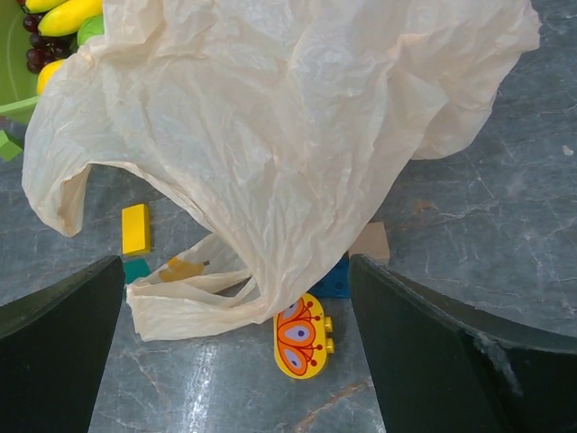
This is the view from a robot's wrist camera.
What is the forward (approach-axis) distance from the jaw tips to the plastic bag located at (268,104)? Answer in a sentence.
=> It's 0.135 m.
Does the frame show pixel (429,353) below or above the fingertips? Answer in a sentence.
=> In the frame, pixel (429,353) is below the fingertips.
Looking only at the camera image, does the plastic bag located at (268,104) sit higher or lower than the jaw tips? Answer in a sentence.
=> In the camera image, the plastic bag located at (268,104) appears higher than the jaw tips.
